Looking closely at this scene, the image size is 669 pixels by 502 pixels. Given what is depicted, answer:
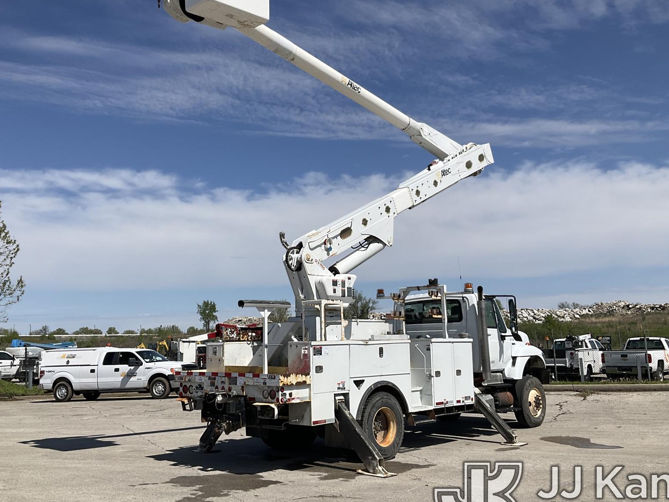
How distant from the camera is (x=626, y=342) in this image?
26.6 metres

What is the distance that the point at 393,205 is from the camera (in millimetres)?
12376

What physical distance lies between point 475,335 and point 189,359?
5291mm

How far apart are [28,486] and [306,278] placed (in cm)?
476

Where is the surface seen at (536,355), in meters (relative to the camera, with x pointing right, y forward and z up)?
(4.16, 14.10, -2.16)

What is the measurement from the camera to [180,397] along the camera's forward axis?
10639mm

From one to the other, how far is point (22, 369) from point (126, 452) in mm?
21680

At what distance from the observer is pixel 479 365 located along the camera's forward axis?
12.6m

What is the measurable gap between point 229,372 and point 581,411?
10.0 m

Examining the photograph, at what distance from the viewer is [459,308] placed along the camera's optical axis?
13135mm

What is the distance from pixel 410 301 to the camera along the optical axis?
1362cm

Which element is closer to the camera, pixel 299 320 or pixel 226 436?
pixel 299 320

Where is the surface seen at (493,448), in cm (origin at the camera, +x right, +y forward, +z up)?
(265, 1146, -329)

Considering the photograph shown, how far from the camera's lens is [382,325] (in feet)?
35.4

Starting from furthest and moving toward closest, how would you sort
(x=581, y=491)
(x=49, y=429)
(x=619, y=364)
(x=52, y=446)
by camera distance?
1. (x=619, y=364)
2. (x=49, y=429)
3. (x=52, y=446)
4. (x=581, y=491)

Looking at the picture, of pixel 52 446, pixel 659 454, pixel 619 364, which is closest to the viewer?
pixel 659 454

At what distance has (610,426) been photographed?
1381cm

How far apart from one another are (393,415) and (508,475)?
187 centimetres

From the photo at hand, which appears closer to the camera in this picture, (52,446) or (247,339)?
(247,339)

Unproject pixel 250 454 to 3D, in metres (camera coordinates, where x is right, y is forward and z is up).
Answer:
(-1.40, 11.31, -3.38)

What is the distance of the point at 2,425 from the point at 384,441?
10525 mm

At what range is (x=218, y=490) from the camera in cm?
852

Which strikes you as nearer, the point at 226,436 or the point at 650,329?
the point at 226,436
